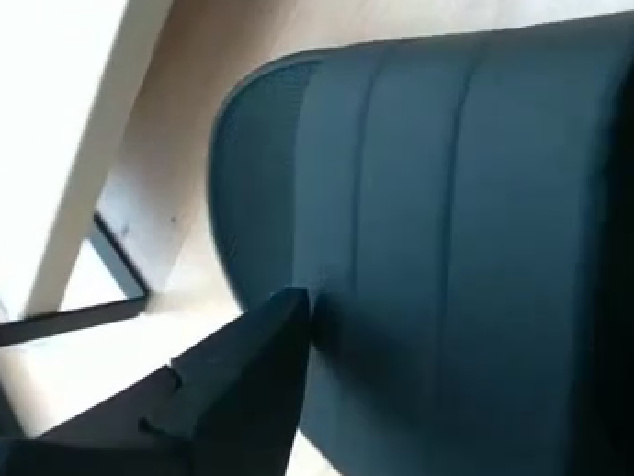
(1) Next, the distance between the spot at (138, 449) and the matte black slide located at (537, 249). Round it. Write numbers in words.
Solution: five centimetres
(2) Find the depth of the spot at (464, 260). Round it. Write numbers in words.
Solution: eight centimetres
